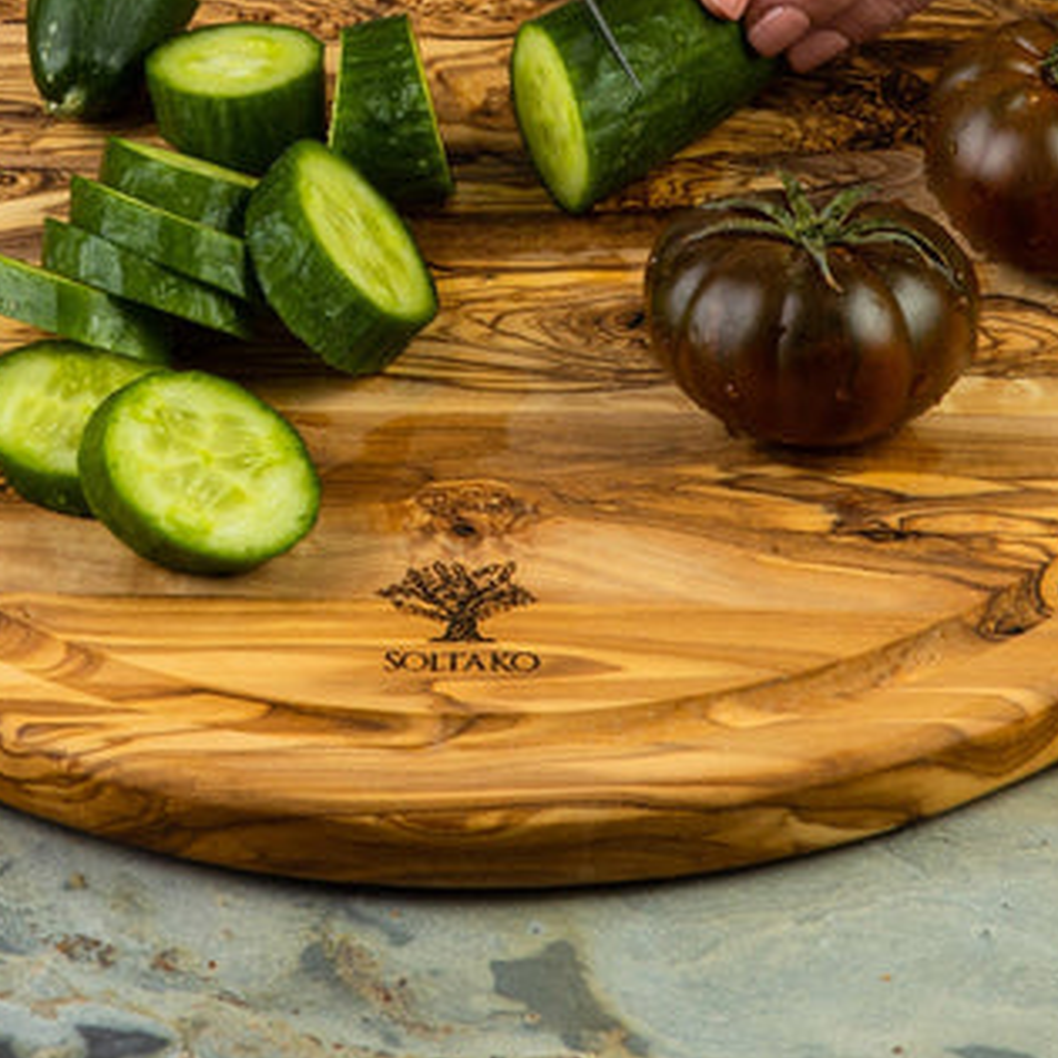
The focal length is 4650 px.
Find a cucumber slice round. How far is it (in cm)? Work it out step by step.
Position in the image: (199, 471)
Edges: (85, 428), (314, 518)
Span in the image = √((314 − 85)² + (518 − 428)²) = 246 px
Real span ≈ 4.8 cm
Depth = focal length × real span ÷ span in the image = 4650 × 4.8 ÷ 246 = 90.7 cm
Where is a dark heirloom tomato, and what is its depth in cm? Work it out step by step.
Position in the image: (811, 314)
Edges: (649, 303), (975, 324)
Span in the image = √((975 − 649)² + (324 − 303)²) = 327 px
Real span ≈ 6.6 cm
Depth = focal length × real span ÷ span in the image = 4650 × 6.6 ÷ 327 = 93.9 cm
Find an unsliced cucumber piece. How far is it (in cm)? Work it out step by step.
Position in the image: (639, 102)
Edges: (529, 159), (717, 15)
Span in the image = √((717 − 529)² + (159 − 15)²) = 237 px
Real span ≈ 5.4 cm
Depth = focal length × real span ÷ span in the image = 4650 × 5.4 ÷ 237 = 105.9 cm
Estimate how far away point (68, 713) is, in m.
0.887
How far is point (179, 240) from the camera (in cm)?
97.6
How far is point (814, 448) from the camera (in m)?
0.953
